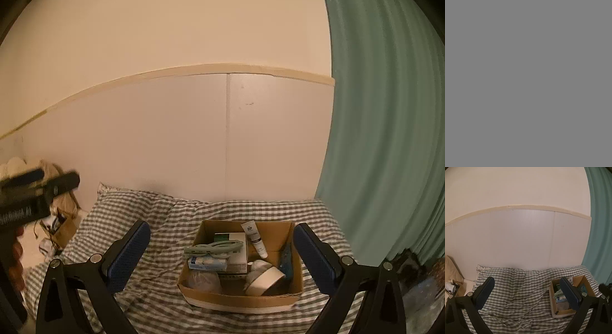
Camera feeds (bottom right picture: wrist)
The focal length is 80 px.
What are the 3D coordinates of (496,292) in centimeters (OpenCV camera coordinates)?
(-17.8, 22.9, 36.3)

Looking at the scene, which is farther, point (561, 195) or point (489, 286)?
point (561, 195)

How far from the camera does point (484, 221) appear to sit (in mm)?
419

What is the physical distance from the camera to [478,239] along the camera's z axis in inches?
18.37

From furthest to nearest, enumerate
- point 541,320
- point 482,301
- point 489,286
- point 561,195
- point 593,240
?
1. point 593,240
2. point 561,195
3. point 541,320
4. point 489,286
5. point 482,301

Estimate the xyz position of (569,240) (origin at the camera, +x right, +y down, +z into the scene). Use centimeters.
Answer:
(26.0, -6.2, 45.2)

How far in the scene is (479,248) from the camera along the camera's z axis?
0.493m

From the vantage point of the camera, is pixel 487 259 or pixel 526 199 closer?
pixel 526 199

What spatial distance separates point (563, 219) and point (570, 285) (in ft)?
1.397

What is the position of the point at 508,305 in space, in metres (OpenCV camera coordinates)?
(-0.101, 0.272, 0.313)

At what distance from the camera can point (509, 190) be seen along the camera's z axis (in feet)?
1.132

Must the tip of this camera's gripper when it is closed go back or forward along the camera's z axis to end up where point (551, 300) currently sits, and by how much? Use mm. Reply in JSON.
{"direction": "forward", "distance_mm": 154}

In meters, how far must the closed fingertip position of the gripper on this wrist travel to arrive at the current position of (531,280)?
0.346

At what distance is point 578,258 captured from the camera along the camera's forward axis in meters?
0.495

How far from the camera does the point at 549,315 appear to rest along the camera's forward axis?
258 millimetres

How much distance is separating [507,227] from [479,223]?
0.197 meters

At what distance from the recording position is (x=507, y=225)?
432 millimetres

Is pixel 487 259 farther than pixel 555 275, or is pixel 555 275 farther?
pixel 487 259

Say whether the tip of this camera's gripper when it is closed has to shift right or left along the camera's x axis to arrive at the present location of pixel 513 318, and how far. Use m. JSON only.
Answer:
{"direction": "left", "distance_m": 0.066}

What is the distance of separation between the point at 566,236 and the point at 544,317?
456mm

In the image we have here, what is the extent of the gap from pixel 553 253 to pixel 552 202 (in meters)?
0.314

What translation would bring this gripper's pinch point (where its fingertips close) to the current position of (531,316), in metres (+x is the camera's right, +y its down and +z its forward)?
(0.015, 0.255, 0.135)

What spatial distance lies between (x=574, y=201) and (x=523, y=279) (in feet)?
1.881

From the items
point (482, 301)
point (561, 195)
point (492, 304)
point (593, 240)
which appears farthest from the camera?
point (593, 240)

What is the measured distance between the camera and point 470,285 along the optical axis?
0.522 m

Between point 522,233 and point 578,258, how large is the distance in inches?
17.16

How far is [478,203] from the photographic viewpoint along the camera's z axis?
36.8cm
